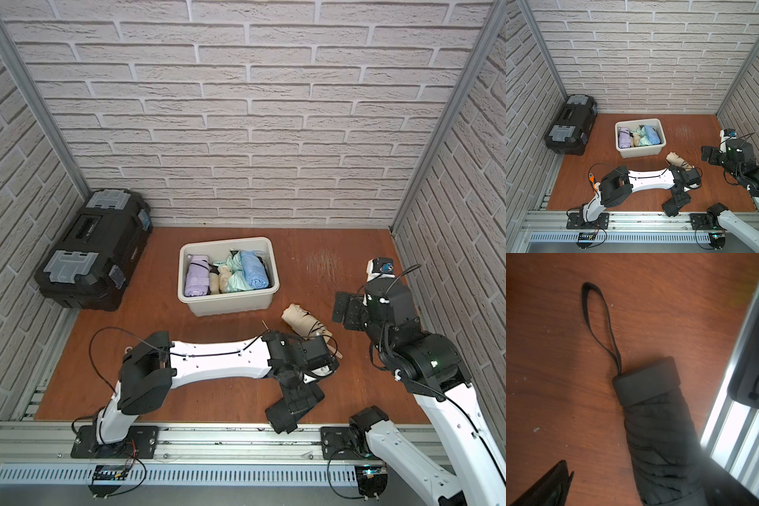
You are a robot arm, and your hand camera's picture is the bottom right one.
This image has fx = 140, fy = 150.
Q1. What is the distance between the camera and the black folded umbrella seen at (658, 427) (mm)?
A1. 115 mm

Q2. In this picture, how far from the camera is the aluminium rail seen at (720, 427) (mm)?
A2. 144 mm

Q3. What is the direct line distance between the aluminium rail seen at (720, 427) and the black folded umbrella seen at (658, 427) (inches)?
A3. 3.0 in

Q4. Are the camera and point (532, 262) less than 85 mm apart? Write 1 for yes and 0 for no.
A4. 0

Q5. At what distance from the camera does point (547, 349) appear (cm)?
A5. 12.5 cm

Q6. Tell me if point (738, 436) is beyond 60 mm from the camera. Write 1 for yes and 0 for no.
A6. 1

